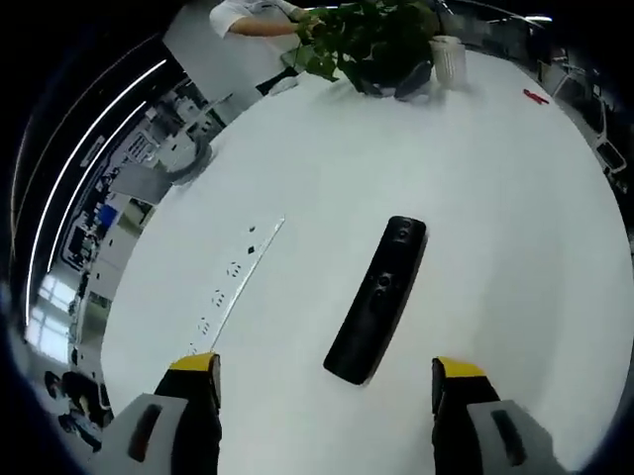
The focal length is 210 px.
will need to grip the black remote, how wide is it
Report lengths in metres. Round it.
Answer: 0.04
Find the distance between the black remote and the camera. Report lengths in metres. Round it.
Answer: 0.17
